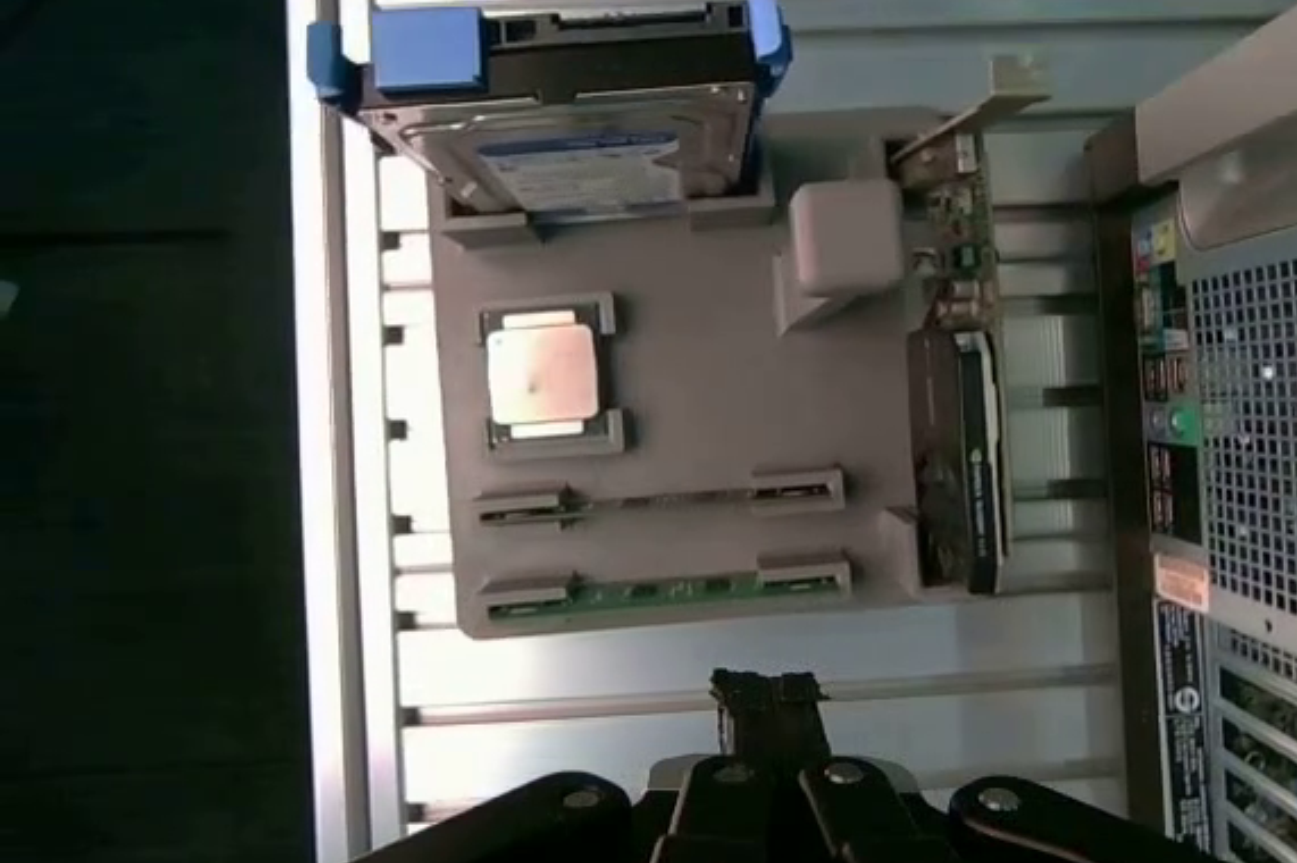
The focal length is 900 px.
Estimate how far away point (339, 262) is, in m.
0.378
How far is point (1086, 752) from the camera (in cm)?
37.5
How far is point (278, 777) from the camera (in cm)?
117.2
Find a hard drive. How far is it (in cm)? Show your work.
Position in the image: (557, 119)
Endpoints: (359, 120), (761, 103)
Apparent span = sqrt((761 - 359)^2 + (120 - 103)^2) = 402 px
Actual span ≈ 10.5 cm
Distance from the camera = focal length * actual span / apparent span = 900 * 10.5 / 402 = 23.5 cm
